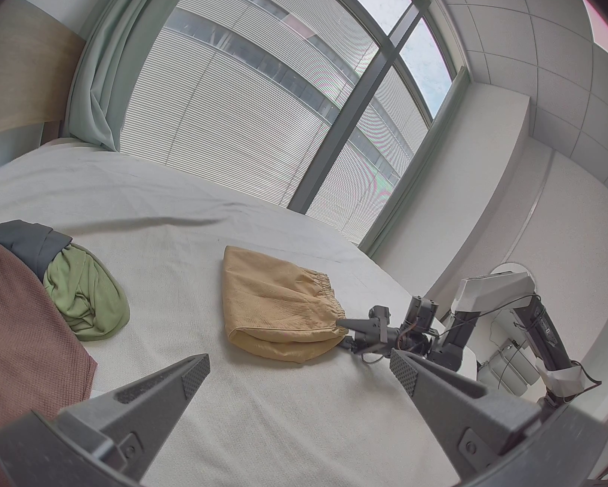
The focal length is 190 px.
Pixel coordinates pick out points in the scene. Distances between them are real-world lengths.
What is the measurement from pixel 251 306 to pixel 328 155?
1.36 metres

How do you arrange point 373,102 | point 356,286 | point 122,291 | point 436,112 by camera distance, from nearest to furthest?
point 122,291, point 356,286, point 373,102, point 436,112

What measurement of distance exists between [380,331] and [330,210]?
147.3 cm

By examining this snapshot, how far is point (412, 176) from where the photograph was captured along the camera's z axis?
182.3 cm

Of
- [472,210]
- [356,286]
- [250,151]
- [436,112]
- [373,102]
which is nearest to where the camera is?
[356,286]

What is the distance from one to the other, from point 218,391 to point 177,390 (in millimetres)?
176

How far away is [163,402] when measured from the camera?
0.04m

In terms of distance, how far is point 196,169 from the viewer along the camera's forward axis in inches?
39.91

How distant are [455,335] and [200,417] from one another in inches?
16.44

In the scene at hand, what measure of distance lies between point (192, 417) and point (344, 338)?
310 millimetres

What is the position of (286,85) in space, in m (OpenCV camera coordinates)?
(-0.099, -1.009, 1.044)

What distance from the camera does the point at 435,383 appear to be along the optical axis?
1.95 inches

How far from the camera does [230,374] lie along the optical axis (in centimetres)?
20.6

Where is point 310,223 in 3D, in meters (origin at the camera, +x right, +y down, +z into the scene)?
(0.045, -0.136, 1.326)

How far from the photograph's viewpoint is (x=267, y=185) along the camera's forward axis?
133.8cm

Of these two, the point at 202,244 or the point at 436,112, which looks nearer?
the point at 202,244

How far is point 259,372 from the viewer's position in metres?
0.23

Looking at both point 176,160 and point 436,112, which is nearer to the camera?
point 176,160

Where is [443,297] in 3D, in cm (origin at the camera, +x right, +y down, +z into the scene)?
(170.3, 62.7, 199.6)

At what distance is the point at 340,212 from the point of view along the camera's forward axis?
1773mm

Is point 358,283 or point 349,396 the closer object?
point 349,396

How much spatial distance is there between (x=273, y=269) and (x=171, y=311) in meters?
0.22

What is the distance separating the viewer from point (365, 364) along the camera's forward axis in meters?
0.35
